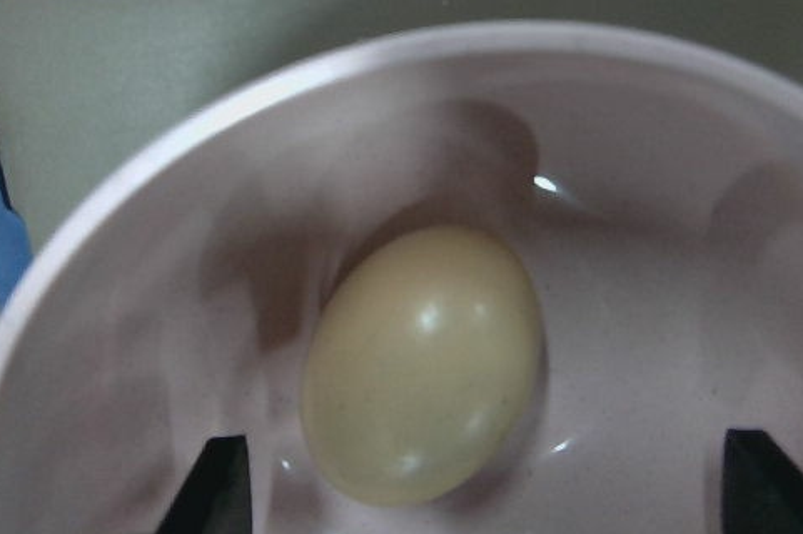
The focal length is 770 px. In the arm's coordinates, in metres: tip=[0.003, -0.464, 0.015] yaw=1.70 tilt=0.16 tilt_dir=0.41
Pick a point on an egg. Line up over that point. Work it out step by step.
Egg: pixel (421, 366)
Going straight down, the gripper lands at: (468, 393)
Gap right in the picture ~ -0.012 m
Gap up in the picture ~ 0.030 m
Picture right, in the arm's axes = (cos(yaw), sin(yaw)) = (cos(1.70), sin(1.70)) = (-0.129, 0.992)
Picture up, in the arm's axes = (-sin(yaw), cos(yaw)) = (-0.992, -0.129)
Move = gap right * picture right + gap up * picture up = -0.012 * (-0.129, 0.992) + 0.030 * (-0.992, -0.129) = (-0.028, -0.016) m
New position = tip + move = (0.003, -0.464) + (-0.028, -0.016) = (-0.025, -0.480) m
Distance to move = sqrt((-0.028)**2 + (-0.016)**2) = 0.032 m
Lined up before the move (within 0.02 m)? 0.032 >= 0.02, so no
